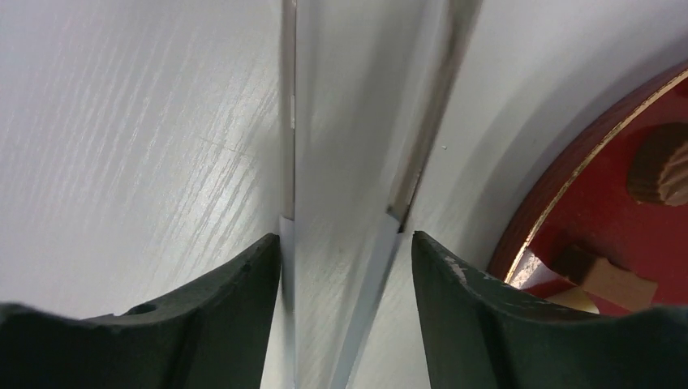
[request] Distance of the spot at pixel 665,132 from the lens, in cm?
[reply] It's 14.3 centimeters away.
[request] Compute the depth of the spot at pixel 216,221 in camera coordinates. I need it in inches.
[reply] Looks like 5.7 inches.
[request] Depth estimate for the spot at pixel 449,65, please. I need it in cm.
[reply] 13.5 centimeters from the camera.
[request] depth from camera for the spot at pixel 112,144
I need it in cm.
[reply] The camera is 13.3 centimeters from the spot at pixel 112,144.
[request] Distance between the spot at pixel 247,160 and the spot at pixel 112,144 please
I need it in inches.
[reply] Somewhere around 2.0 inches.
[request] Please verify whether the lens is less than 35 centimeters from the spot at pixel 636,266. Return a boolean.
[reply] true
